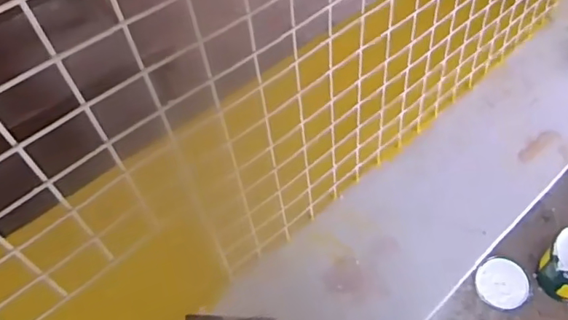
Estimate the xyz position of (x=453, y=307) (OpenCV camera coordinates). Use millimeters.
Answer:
(516, 446, 1559)

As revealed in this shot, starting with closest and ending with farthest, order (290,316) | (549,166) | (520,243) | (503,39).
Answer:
(290,316), (549,166), (503,39), (520,243)

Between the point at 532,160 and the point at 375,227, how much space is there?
34.5cm

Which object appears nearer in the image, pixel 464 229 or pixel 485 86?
pixel 464 229

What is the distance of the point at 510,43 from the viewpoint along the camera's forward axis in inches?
41.93

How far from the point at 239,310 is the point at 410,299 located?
0.269m

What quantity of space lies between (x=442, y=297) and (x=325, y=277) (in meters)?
0.190

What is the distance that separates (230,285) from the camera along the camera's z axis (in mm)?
883

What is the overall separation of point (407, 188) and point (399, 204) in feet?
0.120

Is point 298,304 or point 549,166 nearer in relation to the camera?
point 298,304

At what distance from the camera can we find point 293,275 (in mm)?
871

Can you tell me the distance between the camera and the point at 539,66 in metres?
1.083

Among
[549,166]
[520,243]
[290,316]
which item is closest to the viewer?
[290,316]

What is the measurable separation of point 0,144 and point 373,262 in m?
0.599

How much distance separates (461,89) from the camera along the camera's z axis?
3.363 ft

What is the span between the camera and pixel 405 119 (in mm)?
948

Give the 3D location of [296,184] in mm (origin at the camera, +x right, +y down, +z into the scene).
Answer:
(22, 36, 795)

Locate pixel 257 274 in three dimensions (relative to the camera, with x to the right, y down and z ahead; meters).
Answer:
(-0.038, 0.185, 0.884)

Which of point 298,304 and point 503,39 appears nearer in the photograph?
point 298,304

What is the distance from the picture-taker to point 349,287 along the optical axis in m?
0.849

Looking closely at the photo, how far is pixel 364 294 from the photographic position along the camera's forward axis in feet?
2.765

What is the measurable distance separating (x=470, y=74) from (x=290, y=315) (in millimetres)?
584

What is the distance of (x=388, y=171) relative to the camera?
95.5cm
